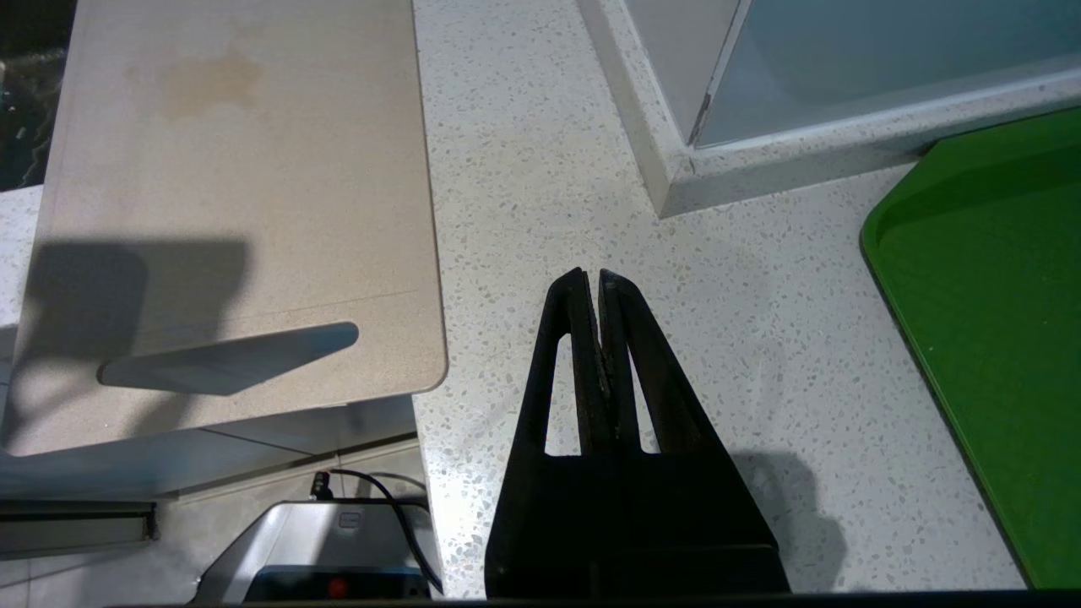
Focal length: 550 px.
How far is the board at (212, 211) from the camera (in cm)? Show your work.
True span ≈ 27.0 cm
Edge pixels: (36, 229), (429, 190)
Span in the image = √((429 − 36)² + (229 − 190)²) = 395 px
Distance from the camera = focal length × true span ÷ span in the image = 550 × 27.0 ÷ 395 = 37.6 cm
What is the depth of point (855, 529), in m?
0.31
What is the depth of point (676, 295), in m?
0.36
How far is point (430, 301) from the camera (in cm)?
35.8
